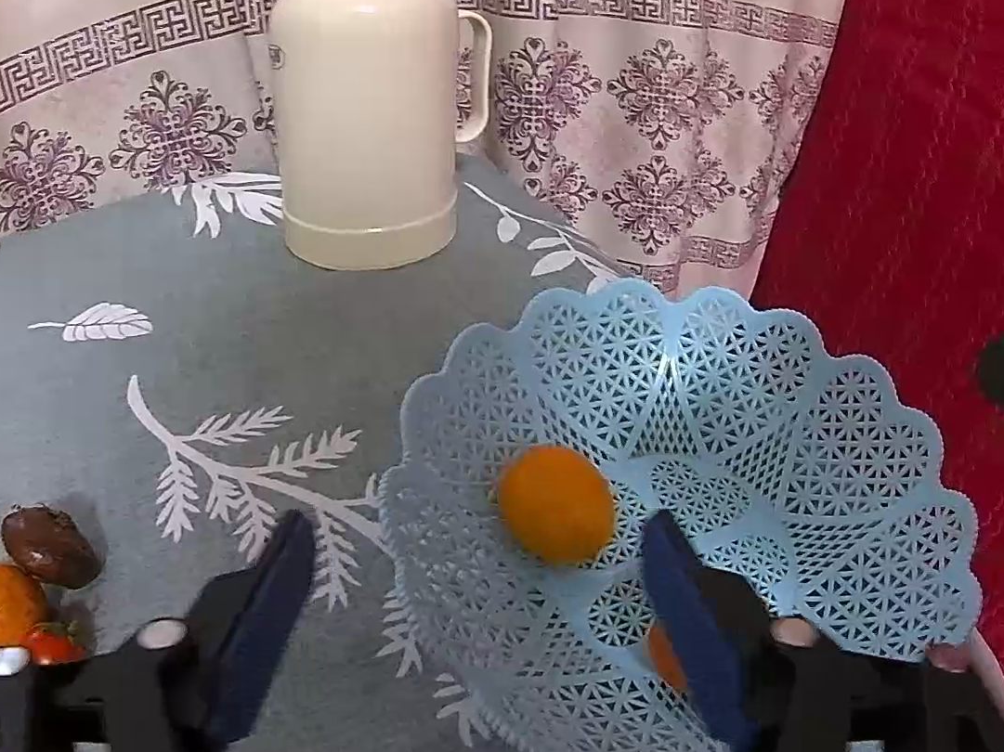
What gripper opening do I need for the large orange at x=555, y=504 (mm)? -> 38 mm
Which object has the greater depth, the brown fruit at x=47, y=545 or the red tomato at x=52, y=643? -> the brown fruit
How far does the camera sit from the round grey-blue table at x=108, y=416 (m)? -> 0.249 m
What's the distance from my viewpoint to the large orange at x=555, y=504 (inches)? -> 7.5 in
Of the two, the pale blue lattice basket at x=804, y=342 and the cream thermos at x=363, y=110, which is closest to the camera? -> the pale blue lattice basket
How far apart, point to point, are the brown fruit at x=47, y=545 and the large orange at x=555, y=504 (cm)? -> 19.1 cm
